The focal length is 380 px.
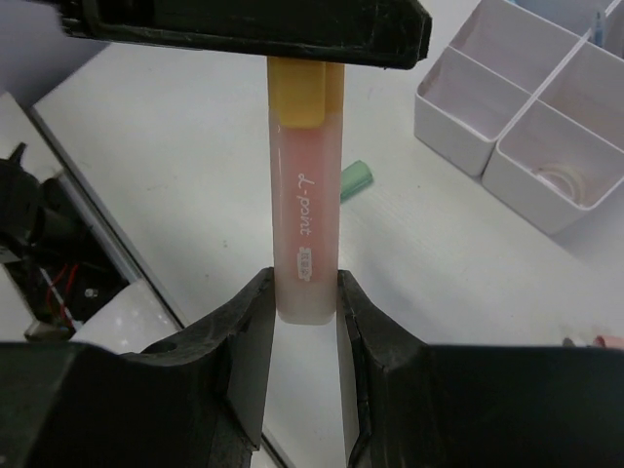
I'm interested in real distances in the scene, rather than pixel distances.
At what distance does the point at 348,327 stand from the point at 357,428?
2.9cm

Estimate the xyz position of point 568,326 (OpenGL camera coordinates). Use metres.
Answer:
(0.225, -0.086, -0.342)

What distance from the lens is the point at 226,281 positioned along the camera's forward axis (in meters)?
0.415

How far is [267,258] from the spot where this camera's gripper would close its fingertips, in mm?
271

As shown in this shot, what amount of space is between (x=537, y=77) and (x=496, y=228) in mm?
150

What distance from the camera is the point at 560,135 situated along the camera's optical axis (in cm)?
32.8

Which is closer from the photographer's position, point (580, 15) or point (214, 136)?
point (580, 15)

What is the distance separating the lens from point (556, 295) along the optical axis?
1.156 ft

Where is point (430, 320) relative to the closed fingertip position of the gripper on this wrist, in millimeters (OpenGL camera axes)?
(111, -66, -216)

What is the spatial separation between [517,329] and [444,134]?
0.198 m

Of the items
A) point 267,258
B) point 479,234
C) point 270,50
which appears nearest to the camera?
point 270,50

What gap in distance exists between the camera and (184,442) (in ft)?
0.191

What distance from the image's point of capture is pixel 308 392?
1.190 ft

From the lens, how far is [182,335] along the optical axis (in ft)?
0.279

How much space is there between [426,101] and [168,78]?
1.197 feet

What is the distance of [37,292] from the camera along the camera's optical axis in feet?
1.473

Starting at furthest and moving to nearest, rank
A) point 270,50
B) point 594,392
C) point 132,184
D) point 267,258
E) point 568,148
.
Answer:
point 132,184, point 267,258, point 568,148, point 270,50, point 594,392

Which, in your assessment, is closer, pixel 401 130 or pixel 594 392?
pixel 594 392

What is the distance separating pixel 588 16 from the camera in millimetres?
334

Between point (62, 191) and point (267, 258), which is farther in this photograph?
point (62, 191)

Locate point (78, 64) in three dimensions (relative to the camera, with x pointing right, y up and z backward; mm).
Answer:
(-385, 265, -601)

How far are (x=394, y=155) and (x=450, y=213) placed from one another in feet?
0.297

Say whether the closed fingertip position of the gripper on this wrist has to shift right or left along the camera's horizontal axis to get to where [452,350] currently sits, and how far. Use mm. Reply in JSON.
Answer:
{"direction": "right", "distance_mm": 18}

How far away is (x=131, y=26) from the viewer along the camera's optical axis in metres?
0.090

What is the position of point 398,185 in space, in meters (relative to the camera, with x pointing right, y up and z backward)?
(0.084, 0.050, -0.416)

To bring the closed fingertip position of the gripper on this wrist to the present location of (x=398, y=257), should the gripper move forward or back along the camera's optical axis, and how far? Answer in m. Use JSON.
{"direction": "forward", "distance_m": 0.241}

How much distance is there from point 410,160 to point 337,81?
0.328m
